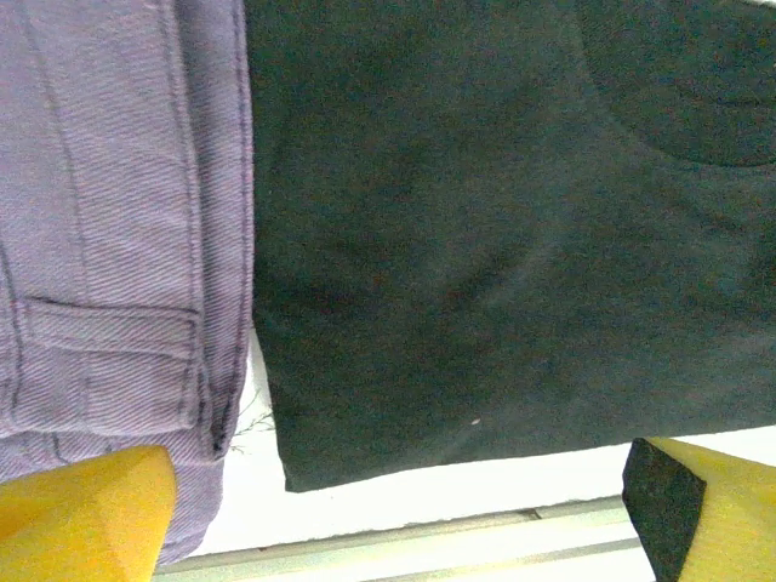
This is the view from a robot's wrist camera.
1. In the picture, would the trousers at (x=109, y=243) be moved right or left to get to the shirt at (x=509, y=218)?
right
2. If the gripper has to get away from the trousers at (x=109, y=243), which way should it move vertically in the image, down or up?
down
